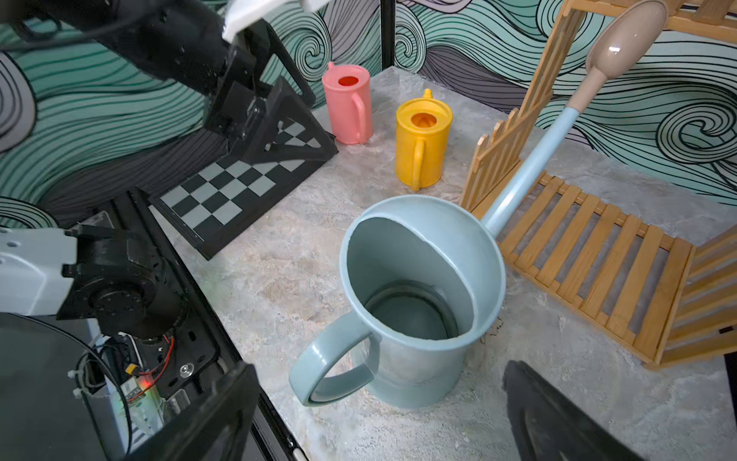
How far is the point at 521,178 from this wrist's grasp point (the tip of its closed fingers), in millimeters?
261

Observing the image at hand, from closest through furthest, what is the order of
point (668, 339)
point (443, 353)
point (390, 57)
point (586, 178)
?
1. point (443, 353)
2. point (668, 339)
3. point (586, 178)
4. point (390, 57)

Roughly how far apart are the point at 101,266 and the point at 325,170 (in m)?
0.346

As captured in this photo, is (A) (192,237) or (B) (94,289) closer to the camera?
(B) (94,289)

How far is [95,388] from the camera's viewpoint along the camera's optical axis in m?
0.307

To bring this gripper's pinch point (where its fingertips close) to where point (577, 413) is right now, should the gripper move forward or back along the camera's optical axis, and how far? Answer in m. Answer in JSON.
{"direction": "back", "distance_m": 0.027}

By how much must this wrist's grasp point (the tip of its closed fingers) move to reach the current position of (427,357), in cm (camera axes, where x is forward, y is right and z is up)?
(6.3, 3.2, -2.3)

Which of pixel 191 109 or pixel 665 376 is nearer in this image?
pixel 665 376

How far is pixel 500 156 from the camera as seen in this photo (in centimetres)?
39.9

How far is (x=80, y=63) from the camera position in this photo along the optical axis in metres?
0.389

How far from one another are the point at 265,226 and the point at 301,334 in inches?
7.57

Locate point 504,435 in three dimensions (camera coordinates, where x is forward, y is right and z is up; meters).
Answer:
(0.291, 0.146, -0.219)

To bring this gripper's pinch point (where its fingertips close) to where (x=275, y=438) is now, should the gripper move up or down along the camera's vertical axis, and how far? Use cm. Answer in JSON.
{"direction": "down", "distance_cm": 17.0}

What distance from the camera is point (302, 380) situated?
0.158 metres

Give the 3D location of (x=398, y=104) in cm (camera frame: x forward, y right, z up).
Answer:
(63.5, 5.8, 28.2)

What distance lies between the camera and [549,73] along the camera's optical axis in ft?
1.159

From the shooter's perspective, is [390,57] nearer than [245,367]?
No

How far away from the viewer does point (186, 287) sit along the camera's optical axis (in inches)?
15.38

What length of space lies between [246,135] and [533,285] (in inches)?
16.17

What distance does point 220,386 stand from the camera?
0.268 ft

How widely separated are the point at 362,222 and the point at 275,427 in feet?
0.882

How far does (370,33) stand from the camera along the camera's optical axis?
0.731m

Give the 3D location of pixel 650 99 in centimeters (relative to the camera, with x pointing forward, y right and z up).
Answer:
(46.5, 49.6, 21.6)

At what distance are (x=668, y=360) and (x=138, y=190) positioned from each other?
2.830 ft

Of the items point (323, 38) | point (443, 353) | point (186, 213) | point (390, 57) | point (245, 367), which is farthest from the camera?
point (390, 57)

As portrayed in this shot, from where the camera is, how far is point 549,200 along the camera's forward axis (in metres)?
0.448

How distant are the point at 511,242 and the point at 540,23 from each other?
43.6 cm
